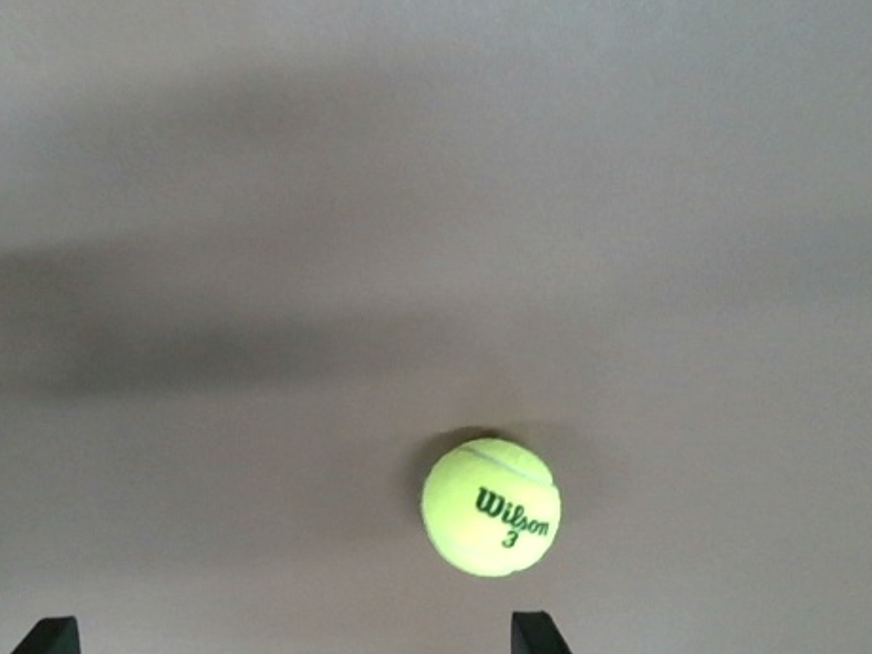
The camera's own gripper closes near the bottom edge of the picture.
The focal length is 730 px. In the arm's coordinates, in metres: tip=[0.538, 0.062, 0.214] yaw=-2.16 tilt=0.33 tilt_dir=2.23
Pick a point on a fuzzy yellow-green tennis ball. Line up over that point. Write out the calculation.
Fuzzy yellow-green tennis ball: pixel (488, 499)
Going straight down, the gripper lands at: (365, 297)
Gap right in the picture ≈ 0.063 m
Gap up in the picture ≈ -0.085 m
Picture right, in the arm's axes = (cos(yaw), sin(yaw)) = (cos(-2.16), sin(-2.16)) = (-0.556, -0.831)
Picture up, in the arm's axes = (-sin(yaw), cos(yaw)) = (0.831, -0.556)
Move = gap right × picture right + gap up × picture up = 0.063 × (-0.556, -0.831) + (-0.085) × (0.831, -0.556) = (-0.106, -0.005) m
Target = tip + move = (0.538, 0.062) + (-0.106, -0.005) = (0.432, 0.057) m
Distance to move = √((-0.106)² + (-0.005)²) = 0.106 m
Lined up before moving (within 0.02 m)? 0.106 ≥ 0.02, so no
